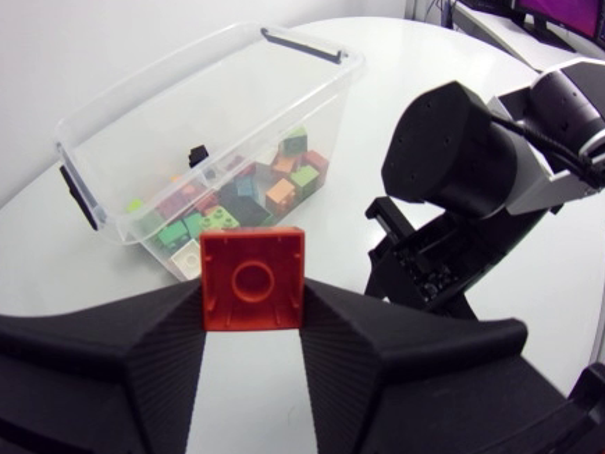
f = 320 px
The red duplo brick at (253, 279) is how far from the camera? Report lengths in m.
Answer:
0.10
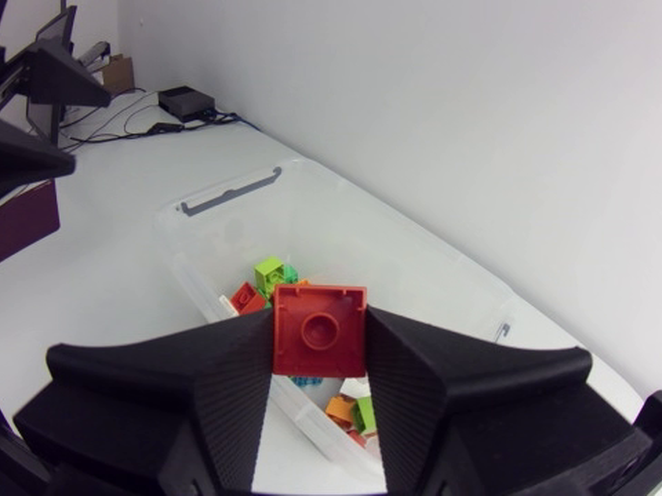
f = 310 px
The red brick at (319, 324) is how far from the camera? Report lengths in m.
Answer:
0.10
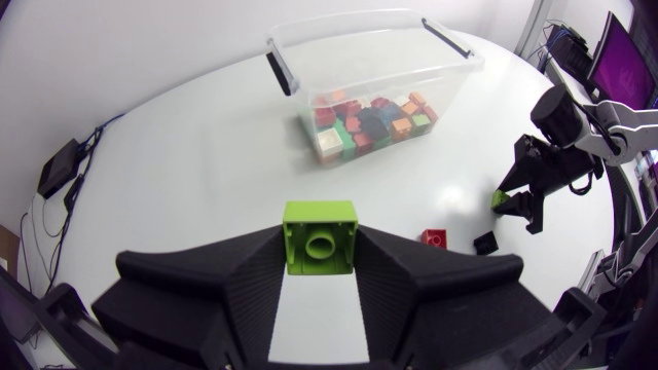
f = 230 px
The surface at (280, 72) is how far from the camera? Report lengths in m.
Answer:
0.25
